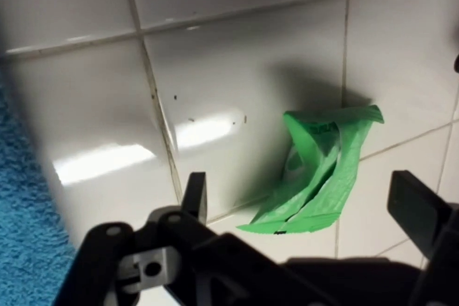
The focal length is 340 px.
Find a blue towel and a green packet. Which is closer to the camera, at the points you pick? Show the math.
Blue towel: pixel (3, 251), depth ≈ 14.2 cm
Green packet: pixel (301, 207), depth ≈ 19.1 cm
Comparison: 14.2 < 19.1
Closer to the camera: blue towel
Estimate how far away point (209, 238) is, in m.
0.099
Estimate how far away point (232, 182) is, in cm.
19.8
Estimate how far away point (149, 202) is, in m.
0.180
